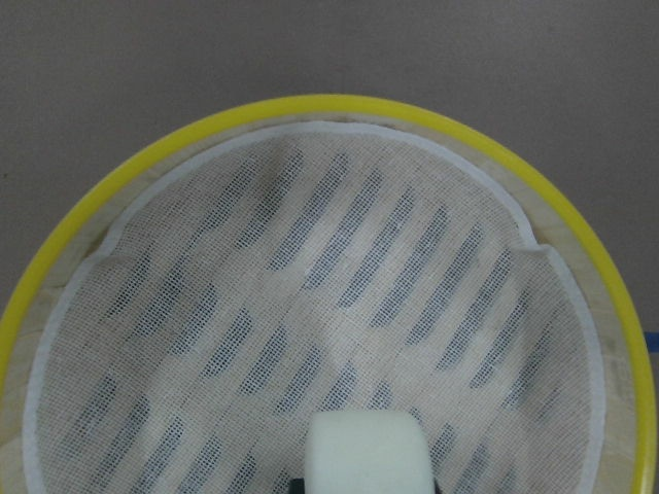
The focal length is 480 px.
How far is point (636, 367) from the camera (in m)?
0.167
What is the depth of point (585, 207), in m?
0.225
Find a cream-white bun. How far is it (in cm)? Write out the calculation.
Position in the image: (368, 454)
Edges: (305, 452), (428, 452)
Size in pixels = 428 - 305 = 123 px
True size ≈ 3.4 cm
Distance from the camera = focal length · true size / size in pixels = 480 · 3.4 / 123 = 13.3 cm
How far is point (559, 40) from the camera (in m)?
0.227
